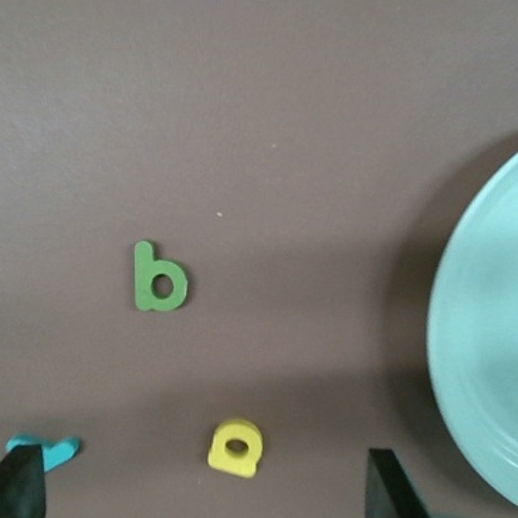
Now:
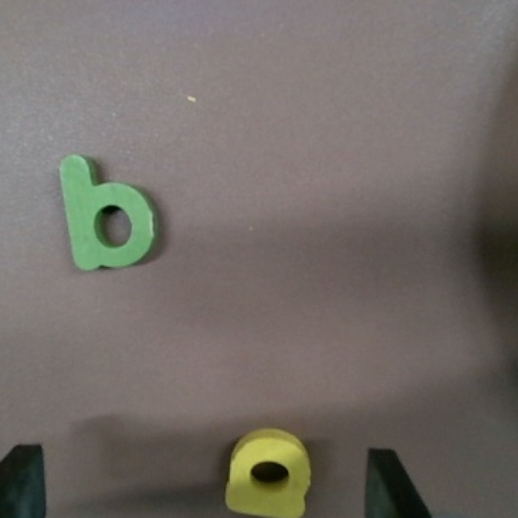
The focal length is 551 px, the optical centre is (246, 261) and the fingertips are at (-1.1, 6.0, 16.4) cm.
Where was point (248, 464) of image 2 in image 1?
[224, 439]
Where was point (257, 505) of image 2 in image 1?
[227, 466]
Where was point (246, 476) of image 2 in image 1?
[222, 446]
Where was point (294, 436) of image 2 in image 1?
[255, 425]
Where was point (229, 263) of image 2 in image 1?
[230, 315]
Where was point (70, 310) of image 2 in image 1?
[127, 332]
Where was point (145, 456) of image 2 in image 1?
[159, 426]
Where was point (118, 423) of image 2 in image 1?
[145, 404]
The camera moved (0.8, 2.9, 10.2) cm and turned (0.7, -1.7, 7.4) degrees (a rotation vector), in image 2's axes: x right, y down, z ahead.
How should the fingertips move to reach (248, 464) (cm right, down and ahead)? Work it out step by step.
Same point in image 1: (224, 439)
Lens distortion: small, but there's too little parallax to triangulate reliably
Estimated depth ≈ 16.3 cm
Right of the camera = (x - centre x) × depth / focal length = (248 - 246) × 16.3 / 551 = 0.1 cm
Down from the camera = (y - centre y) × depth / focal length = (464 - 261) × 16.3 / 551 = 6.0 cm
Offset = (right, down, depth) - fingertips = (0.1, 6.0, 16.3) - (-1.1, 6.0, 16.4) = (1.2, 0.0, -0.1) cm
Is that point where the fingertips would close? yes
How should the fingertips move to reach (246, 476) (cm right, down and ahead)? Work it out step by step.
Same point in image 1: (222, 446)
Lens distortion: small
Corrected for the turn = (222, 446) rotated by (-0.7, 1.7, -7.4) degrees = (263, 454)
Disparity in y = 454 - 476 = -22 px
Pixels from centre = 454 - 261 = 193 px
Depth = (focal length × move down - pixels from centre × move ahead) / disparity = (551 × 2.9 - 193 × 10.2) / (-22) = (1597.9 - 1968.6) / (-22) = -370.7 / (-22) = 16.8 cm
Right of the camera = (x - centre x) × depth / focal length = (246 - 246) × 16.8 / 551 = 0.0 cm
Down from the camera = (y - centre y) × depth / focal length = (476 - 261) × 16.8 / 551 = 6.6 cm
Offset = (right, down, depth) - fingertips = (0.0, 6.6, 16.8) - (-1.1, 6.0, 16.4) = (1.1, 0.6, 0.4) cm
Is that point where the fingertips would close? yes
